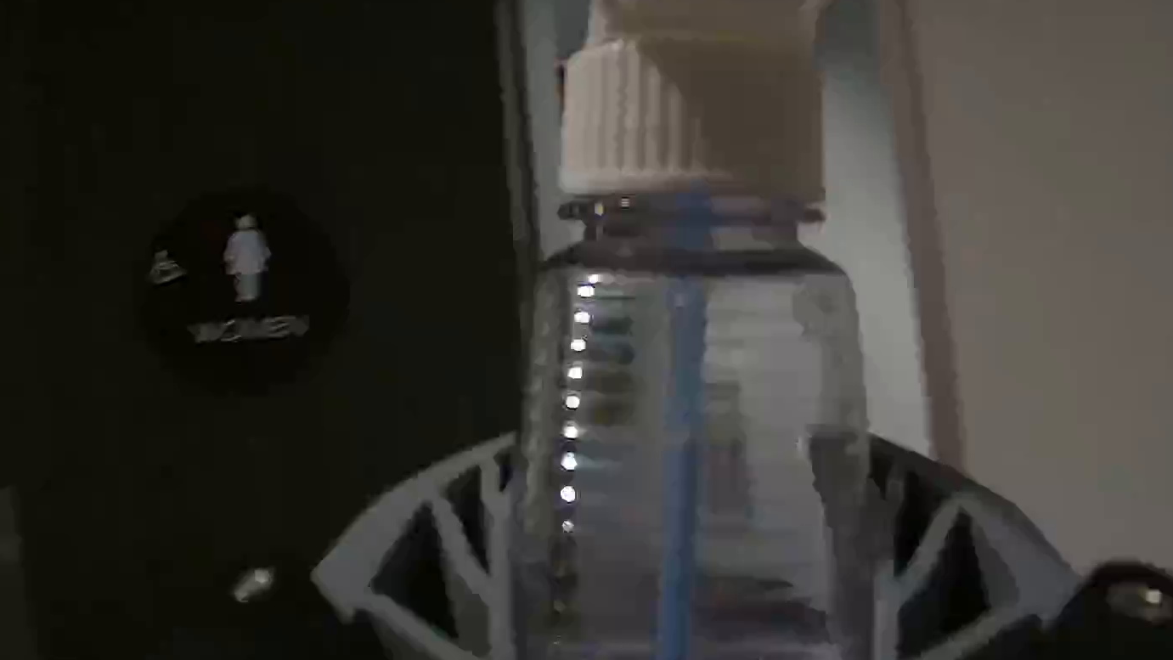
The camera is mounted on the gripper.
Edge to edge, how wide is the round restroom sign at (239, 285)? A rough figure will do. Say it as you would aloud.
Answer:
twenty-eight centimetres
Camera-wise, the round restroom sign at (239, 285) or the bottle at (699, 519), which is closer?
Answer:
the bottle
